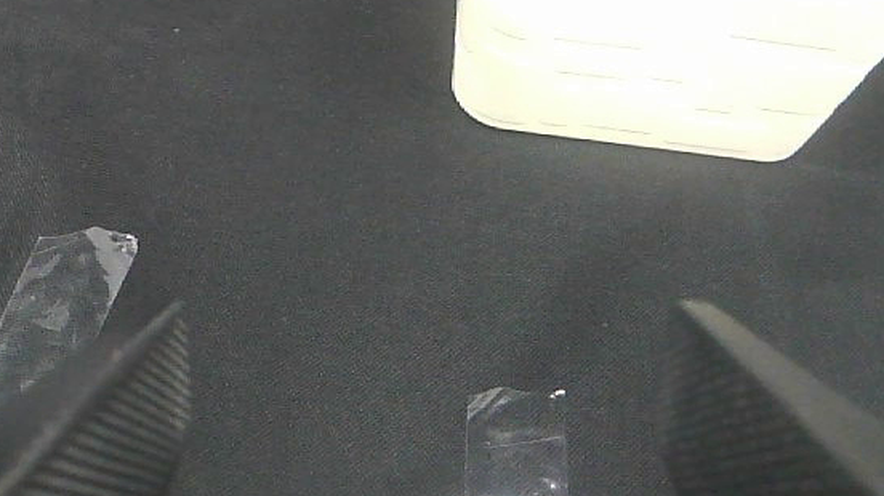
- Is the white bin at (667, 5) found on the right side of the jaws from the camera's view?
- Yep
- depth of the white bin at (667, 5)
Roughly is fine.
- 38 cm
